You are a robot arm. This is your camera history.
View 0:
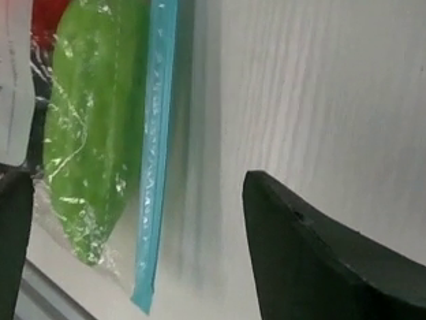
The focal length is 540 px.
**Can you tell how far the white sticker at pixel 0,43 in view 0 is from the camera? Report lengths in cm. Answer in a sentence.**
Along the camera's viewing axis, the white sticker at pixel 0,43 in view 0 is 22.7 cm out.

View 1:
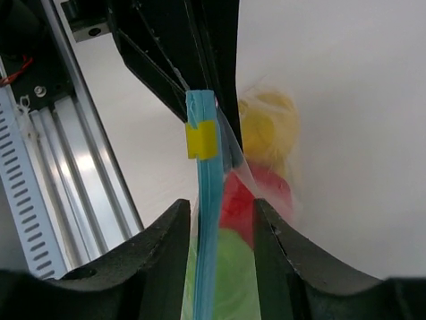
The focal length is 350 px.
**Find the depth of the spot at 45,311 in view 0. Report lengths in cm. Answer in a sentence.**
From where the picture was taken, the spot at 45,311 in view 0 is about 34.5 cm away.

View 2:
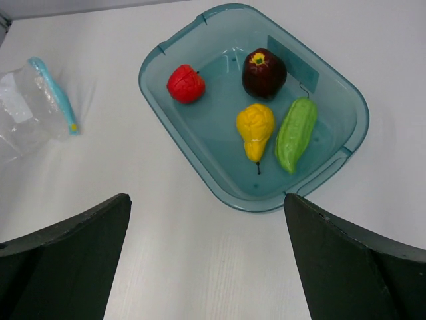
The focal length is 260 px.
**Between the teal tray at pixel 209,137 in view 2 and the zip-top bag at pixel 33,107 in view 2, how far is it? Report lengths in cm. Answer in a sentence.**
The vector from the zip-top bag at pixel 33,107 in view 2 to the teal tray at pixel 209,137 in view 2 has a length of 45.8 cm.

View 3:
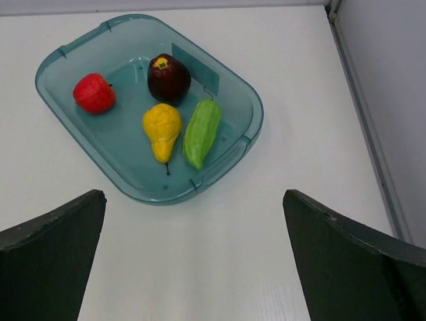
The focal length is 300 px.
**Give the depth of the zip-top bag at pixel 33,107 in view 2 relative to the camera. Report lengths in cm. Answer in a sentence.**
Relative to the camera, the zip-top bag at pixel 33,107 in view 2 sits at a depth of 62.4 cm.

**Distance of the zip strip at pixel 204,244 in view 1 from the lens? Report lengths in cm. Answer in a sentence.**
The distance between the camera and the zip strip at pixel 204,244 in view 1 comes out to 15.0 cm.

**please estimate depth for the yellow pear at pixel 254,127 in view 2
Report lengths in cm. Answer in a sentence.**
The distance between the camera and the yellow pear at pixel 254,127 in view 2 comes out to 40.8 cm.

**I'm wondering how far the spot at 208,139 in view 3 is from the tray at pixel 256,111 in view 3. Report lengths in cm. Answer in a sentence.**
Measured point to point, the tray at pixel 256,111 in view 3 and the spot at 208,139 in view 3 are 8.4 cm apart.

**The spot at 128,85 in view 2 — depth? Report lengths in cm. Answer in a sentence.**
Relative to the camera, the spot at 128,85 in view 2 sits at a depth of 57.6 cm.

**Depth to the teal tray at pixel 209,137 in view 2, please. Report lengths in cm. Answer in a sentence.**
Measured from the camera, the teal tray at pixel 209,137 in view 2 is 48.4 cm away.

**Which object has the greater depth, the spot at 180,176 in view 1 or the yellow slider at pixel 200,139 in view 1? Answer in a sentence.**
For the spot at 180,176 in view 1 versus the yellow slider at pixel 200,139 in view 1, the deeper object is the spot at 180,176 in view 1.

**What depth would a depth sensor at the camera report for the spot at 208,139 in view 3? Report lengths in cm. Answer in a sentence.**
In camera coordinates, the spot at 208,139 in view 3 has a depth of 47.1 cm.

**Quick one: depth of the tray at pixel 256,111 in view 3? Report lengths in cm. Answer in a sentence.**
The tray at pixel 256,111 in view 3 lies at roughly 44.5 cm from the camera.

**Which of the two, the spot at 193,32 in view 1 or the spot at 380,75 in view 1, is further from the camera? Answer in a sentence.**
Of the spot at 193,32 in view 1 and the spot at 380,75 in view 1, the more remote from the camera is the spot at 380,75 in view 1.

